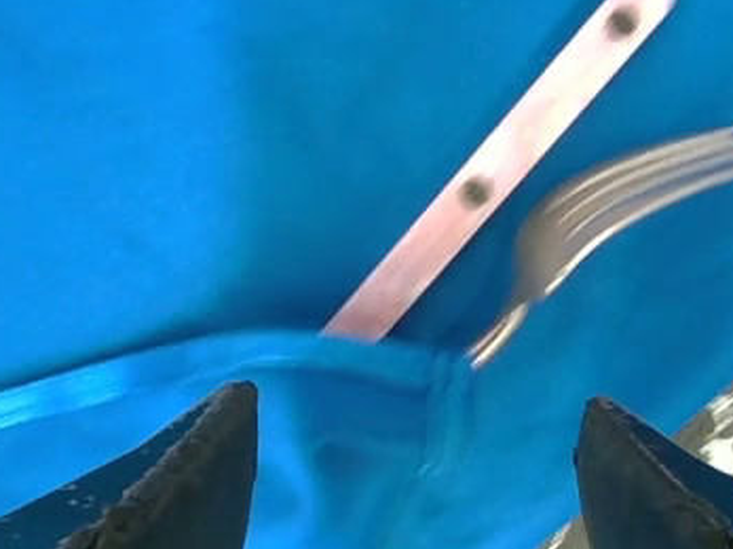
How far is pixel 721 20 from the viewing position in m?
0.169

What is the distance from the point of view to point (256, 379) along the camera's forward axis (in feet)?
0.647

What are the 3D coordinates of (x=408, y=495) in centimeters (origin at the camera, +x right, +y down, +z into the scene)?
(1.0, 5.3, 19.8)

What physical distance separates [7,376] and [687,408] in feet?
0.543

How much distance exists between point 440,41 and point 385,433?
8.9 centimetres

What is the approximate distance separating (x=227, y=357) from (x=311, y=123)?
57 mm

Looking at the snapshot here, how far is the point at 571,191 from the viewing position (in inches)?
7.00

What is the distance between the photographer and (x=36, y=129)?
0.651 feet

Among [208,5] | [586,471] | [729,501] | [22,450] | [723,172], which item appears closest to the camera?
[729,501]

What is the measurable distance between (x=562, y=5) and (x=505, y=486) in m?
0.109

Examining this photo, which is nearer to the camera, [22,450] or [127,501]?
[127,501]

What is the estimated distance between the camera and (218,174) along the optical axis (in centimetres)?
19.4

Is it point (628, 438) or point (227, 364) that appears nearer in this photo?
point (628, 438)

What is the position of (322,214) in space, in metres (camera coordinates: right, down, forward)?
(-0.010, -0.014, 0.191)

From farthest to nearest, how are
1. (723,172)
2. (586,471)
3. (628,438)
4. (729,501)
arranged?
1. (723,172)
2. (586,471)
3. (628,438)
4. (729,501)

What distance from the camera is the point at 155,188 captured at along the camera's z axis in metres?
0.197

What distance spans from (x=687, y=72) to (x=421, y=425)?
3.82 inches

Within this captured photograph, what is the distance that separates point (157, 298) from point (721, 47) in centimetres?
13.9

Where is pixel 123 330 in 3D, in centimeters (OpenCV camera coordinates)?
(-5.9, 1.4, 20.5)

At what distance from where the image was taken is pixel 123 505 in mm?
94

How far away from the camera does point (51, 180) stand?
200 mm

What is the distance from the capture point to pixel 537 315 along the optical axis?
0.186 m

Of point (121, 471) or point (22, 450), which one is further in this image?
point (22, 450)
